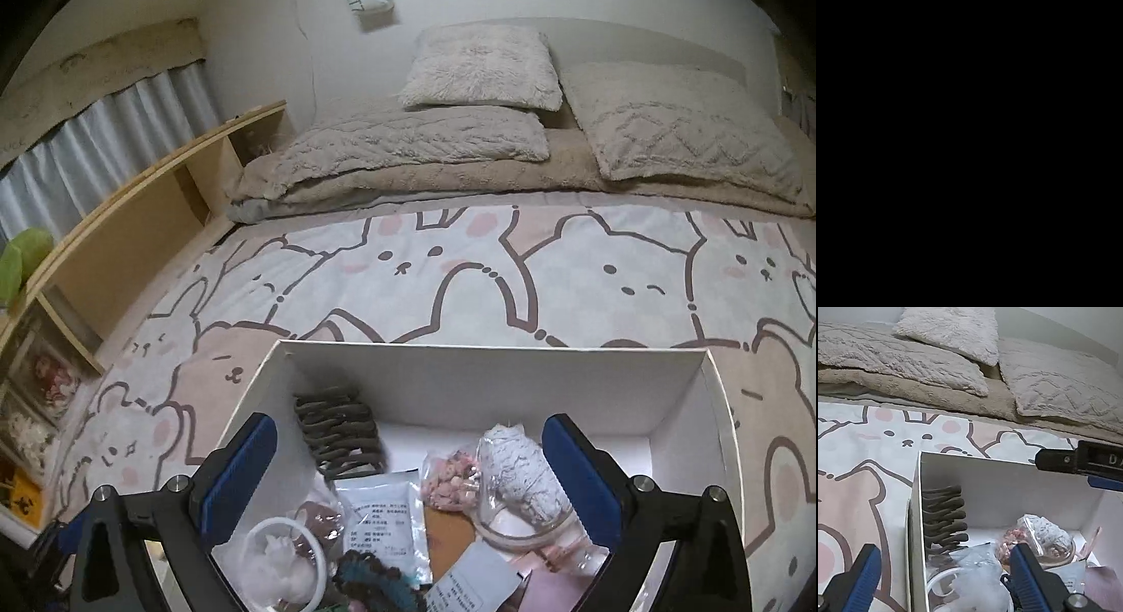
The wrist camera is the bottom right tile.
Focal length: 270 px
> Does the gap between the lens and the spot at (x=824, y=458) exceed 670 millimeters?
No.
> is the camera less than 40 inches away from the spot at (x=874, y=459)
Yes.
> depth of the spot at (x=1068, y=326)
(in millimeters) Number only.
1190
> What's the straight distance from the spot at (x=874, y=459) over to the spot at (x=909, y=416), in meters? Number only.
0.217
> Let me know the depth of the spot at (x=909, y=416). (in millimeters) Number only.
660
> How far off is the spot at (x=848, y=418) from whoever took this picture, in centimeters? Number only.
57.8
